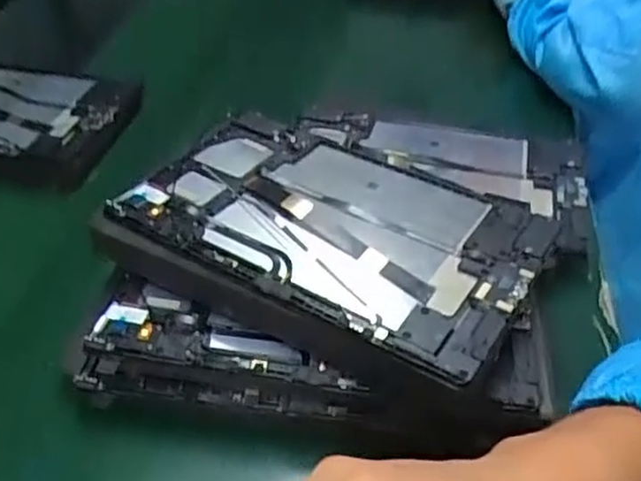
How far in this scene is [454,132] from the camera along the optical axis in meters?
0.582

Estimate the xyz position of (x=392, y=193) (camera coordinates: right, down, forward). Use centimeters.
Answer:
(4.7, -3.0, 43.6)

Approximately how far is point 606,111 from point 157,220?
0.446 metres

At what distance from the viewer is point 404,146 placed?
0.557 metres

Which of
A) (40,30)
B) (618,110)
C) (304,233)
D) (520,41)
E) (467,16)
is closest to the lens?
(304,233)

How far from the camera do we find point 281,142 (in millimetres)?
472

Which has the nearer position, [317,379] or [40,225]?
[317,379]

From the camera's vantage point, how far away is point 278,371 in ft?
1.169

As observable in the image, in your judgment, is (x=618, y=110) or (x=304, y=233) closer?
(x=304, y=233)

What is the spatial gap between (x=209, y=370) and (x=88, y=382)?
6.8 cm

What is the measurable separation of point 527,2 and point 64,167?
0.487 m

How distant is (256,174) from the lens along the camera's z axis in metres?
0.446

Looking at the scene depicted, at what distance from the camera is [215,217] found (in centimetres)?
41.0

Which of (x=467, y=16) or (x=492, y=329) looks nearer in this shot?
(x=492, y=329)

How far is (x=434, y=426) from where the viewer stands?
35.7cm

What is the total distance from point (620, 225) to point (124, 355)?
2.318 ft

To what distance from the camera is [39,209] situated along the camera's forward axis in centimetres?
57.7

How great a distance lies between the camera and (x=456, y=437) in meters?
0.360

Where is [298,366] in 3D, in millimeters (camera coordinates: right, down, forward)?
(-12, 67, 358)

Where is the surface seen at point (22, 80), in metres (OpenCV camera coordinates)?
(-0.286, -0.154, 0.647)

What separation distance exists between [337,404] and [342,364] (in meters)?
0.022

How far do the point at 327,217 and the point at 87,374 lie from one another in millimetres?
163

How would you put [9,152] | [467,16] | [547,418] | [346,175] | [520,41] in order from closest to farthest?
[547,418] → [346,175] → [9,152] → [520,41] → [467,16]
